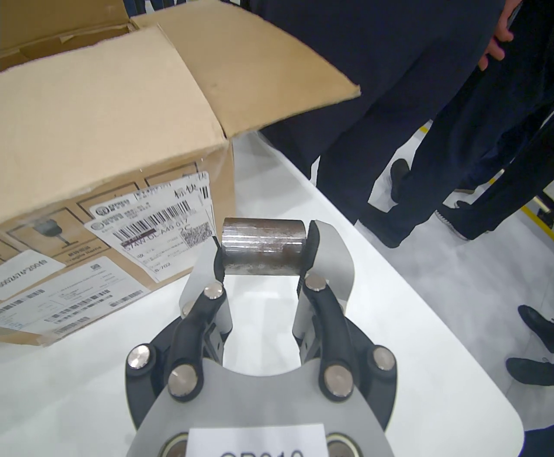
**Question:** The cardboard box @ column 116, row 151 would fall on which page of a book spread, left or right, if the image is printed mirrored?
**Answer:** right

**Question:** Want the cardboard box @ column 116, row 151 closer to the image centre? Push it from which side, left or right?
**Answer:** left

